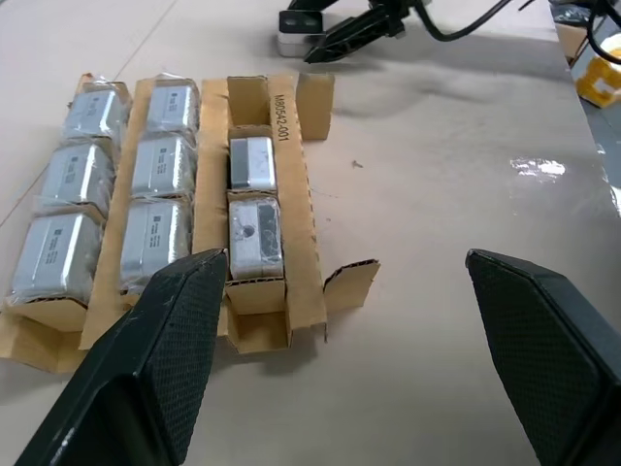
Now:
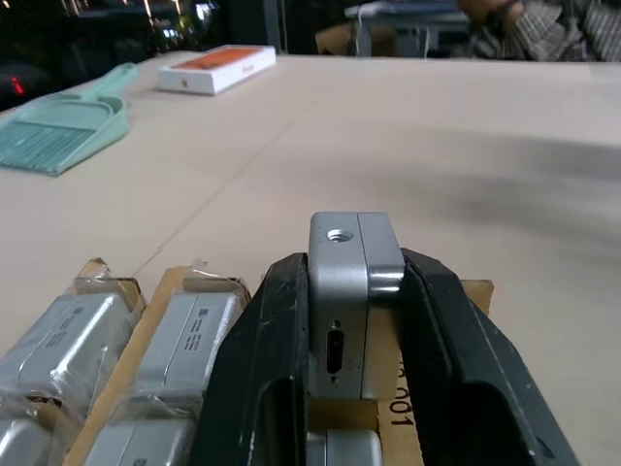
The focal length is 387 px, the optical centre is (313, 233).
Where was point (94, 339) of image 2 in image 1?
[111, 113]
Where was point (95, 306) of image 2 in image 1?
[105, 97]
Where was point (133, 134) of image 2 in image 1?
out of view
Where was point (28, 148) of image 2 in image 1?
out of view
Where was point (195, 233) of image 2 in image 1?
[143, 63]
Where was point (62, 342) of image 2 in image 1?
[94, 114]
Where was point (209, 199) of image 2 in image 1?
[146, 36]
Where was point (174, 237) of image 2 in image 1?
[127, 66]
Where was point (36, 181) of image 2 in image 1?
out of view
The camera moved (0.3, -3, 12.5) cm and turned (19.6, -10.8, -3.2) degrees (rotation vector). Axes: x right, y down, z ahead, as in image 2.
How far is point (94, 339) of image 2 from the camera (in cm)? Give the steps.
Match in image 1: (111, 113)
Lens distortion: small
Without the rotation = (111, 113) rotated by (-19.6, 10.8, 3.2) degrees = (206, 245)
Disparity in x = 206 - 94 = 112 px
Pixels from centre = 206 - 313 = -107 px
Depth = (focal length × move right - pixels from centre × move ahead) / disparity = (387 × 0.3 - (-107) × 12.5) / 112 = (116.1 - (-1337.5)) / 112 = 1453.6 / 112 = 13.0 cm
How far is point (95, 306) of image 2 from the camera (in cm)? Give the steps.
Match in image 1: (105, 97)
Lens distortion: small
Without the rotation = (105, 97) rotated by (-19.6, 10.8, 3.2) degrees = (204, 232)
Disparity in x = 204 - 95 = 109 px
Pixels from centre = 204 - 313 = -109 px
Depth = (focal length × move right - pixels from centre × move ahead) / disparity = (387 × 0.3 - (-109) × 12.5) / 109 = (116.1 - (-1362.5)) / 109 = 1478.6 / 109 = 13.6 cm
